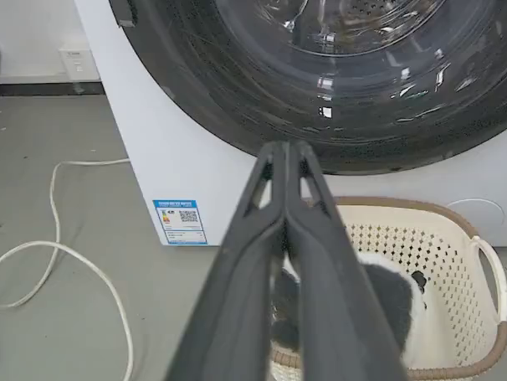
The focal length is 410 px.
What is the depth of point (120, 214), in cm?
80.1
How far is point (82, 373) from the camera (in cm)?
56.5
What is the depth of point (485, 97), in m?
0.441
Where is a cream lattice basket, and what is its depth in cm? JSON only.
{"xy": [410, 230], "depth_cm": 60.4}
